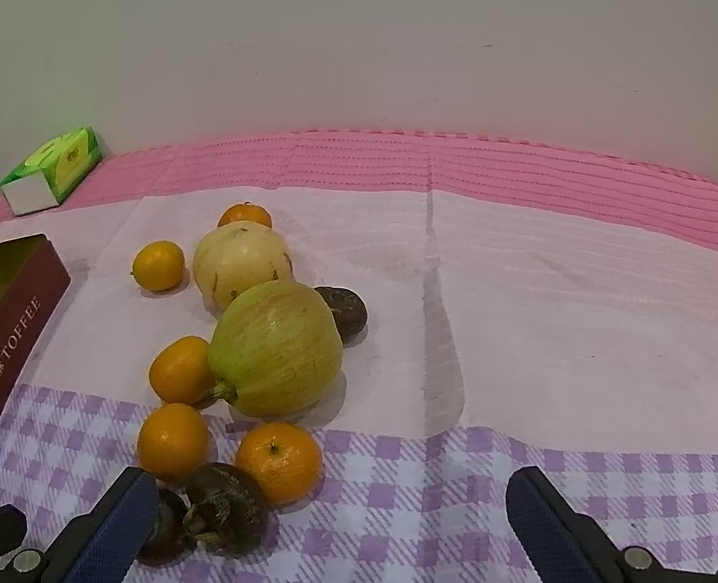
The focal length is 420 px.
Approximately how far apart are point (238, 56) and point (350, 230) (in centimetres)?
28.8

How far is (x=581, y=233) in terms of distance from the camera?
0.33m

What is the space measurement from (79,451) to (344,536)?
156 mm

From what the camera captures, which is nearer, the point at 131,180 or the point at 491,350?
the point at 491,350

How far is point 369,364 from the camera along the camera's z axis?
0.751 ft

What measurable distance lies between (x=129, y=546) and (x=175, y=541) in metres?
0.09

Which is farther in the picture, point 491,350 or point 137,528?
point 491,350

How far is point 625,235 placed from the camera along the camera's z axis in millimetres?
329

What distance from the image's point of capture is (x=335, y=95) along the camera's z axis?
1.485 ft

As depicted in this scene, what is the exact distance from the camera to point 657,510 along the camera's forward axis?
0.501ft

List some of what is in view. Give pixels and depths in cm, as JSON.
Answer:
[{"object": "green tissue box", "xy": [52, 170], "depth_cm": 40.0}, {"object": "pink-and-purple cloth", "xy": [572, 331], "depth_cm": 24.3}, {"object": "big green fruit", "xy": [276, 346], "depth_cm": 17.0}]

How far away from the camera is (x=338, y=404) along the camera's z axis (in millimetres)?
210

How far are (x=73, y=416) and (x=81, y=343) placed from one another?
0.212 feet

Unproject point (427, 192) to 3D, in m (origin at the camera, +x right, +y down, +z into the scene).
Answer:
(0.062, -0.090, 0.367)

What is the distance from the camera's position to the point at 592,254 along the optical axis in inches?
11.98

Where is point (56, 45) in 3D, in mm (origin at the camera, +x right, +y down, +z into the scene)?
(-400, -364, 384)

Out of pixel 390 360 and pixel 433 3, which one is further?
pixel 433 3

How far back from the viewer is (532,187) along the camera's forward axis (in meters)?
0.38
